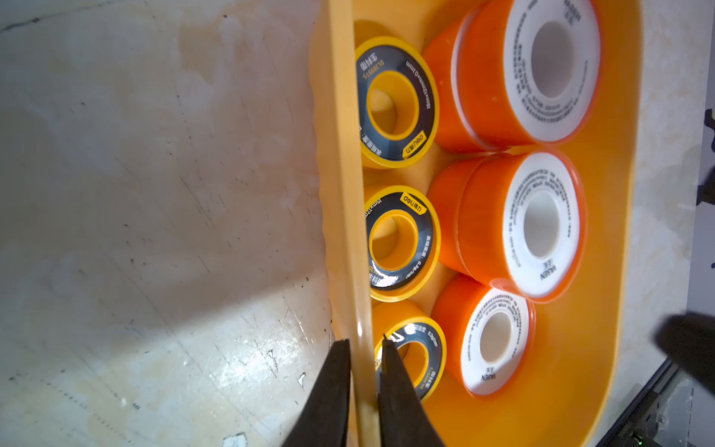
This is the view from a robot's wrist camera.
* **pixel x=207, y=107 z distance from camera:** 9.9cm
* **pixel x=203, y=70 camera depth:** 9.7cm
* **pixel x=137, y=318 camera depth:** 9.7cm
